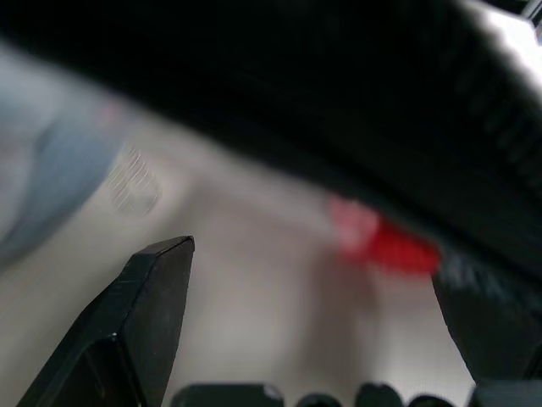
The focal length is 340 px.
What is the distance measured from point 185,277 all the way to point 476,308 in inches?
2.88

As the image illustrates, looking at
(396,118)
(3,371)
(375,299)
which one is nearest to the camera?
(396,118)

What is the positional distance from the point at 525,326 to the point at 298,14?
7.1 cm

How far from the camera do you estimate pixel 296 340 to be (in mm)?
103

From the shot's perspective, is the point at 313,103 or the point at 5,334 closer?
the point at 313,103

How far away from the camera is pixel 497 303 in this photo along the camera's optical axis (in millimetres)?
72

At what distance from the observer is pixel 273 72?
0.181 feet

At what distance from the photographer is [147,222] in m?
0.121

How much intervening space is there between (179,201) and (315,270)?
58mm

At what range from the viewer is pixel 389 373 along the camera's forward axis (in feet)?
0.338

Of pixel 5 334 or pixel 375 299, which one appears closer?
pixel 5 334

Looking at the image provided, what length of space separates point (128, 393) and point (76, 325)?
0.054ft

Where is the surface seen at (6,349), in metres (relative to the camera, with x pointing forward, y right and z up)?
(0.086, -0.069, -0.038)

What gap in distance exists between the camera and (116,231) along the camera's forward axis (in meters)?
0.116

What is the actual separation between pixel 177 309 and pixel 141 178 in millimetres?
65

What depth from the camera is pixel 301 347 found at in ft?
0.335

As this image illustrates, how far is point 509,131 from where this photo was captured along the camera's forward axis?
52 millimetres

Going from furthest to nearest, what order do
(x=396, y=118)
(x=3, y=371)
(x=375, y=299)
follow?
(x=375, y=299), (x=3, y=371), (x=396, y=118)

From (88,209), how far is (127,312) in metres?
0.071

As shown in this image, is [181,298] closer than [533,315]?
No

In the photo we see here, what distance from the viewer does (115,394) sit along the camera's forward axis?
6.0 cm

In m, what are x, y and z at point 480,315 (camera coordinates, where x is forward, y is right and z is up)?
(0.077, 0.049, -0.026)

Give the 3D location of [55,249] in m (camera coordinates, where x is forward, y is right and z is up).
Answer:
(0.106, -0.069, -0.014)
